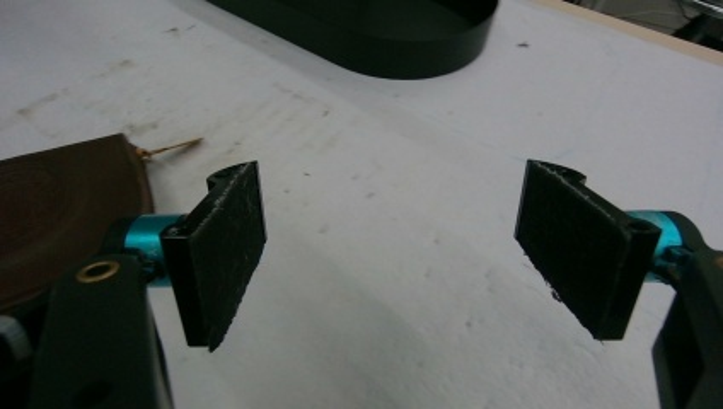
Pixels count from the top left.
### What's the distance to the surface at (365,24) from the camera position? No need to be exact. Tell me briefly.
Estimated at 305 millimetres.

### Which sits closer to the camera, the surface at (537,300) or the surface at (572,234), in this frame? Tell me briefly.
The surface at (572,234) is the nearer one.

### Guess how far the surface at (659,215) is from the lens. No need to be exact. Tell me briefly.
It's about 85 millimetres away.

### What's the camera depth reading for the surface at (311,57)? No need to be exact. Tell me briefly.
276 millimetres.

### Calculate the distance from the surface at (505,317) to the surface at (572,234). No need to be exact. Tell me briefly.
Roughly 84 millimetres in a straight line.

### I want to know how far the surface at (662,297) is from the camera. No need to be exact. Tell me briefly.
Around 170 millimetres.

